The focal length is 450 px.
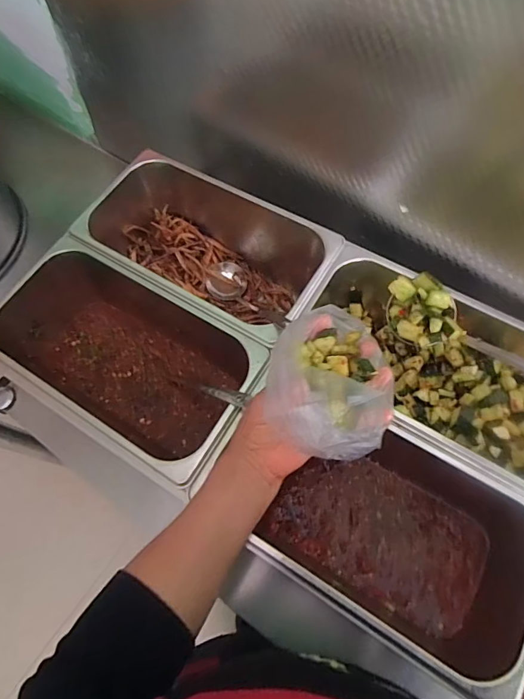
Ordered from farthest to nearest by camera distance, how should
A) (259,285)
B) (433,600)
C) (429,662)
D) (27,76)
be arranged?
(27,76), (259,285), (433,600), (429,662)

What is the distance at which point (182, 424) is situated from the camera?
58.4 cm

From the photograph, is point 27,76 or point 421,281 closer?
point 421,281

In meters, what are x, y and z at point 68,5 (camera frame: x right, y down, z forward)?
(-0.262, -0.465, 0.577)

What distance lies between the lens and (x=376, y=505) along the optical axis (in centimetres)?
52.7

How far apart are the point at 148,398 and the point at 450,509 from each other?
387 millimetres

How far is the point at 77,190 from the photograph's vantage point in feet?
2.727

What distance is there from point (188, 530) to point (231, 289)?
0.396 metres

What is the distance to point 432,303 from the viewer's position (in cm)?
43.0

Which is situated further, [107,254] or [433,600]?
[107,254]

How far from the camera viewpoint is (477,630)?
19.28 inches

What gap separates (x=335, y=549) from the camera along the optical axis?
50.8 centimetres

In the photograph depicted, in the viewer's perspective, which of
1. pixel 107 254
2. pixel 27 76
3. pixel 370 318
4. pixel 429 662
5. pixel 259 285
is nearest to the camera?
pixel 429 662

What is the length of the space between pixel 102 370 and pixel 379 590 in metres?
0.425

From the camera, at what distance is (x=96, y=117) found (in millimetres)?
760

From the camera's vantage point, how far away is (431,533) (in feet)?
1.661

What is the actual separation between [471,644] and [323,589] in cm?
19.4

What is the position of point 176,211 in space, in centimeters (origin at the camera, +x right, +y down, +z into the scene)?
(-13.8, -22.2, 70.7)

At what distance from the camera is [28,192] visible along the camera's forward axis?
81.2 centimetres

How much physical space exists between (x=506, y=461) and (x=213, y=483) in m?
0.316

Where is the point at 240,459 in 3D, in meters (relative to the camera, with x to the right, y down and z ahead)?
(-0.019, 0.097, 0.405)

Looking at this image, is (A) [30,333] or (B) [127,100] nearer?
(A) [30,333]

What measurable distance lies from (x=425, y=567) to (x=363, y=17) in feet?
2.172
